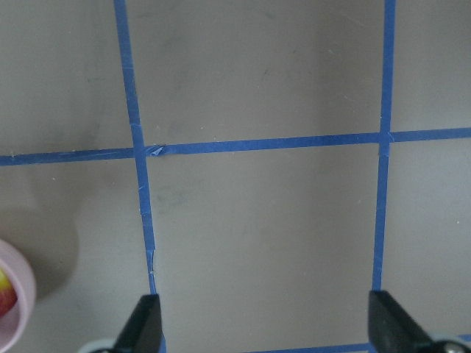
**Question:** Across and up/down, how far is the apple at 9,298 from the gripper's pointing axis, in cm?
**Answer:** The gripper should go 22.7 cm to the left and 7.1 cm down.

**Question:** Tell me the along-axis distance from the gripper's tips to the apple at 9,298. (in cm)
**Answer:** Approximately 14.9 cm.

